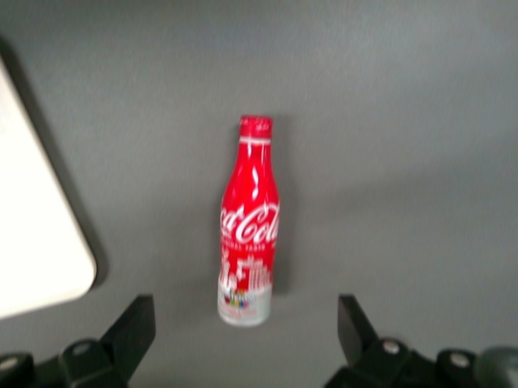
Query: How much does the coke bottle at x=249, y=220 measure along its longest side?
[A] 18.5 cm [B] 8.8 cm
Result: A
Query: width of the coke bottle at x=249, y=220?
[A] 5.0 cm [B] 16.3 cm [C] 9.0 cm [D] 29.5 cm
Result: A
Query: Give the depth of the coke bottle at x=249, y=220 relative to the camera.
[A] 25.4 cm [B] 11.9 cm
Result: A
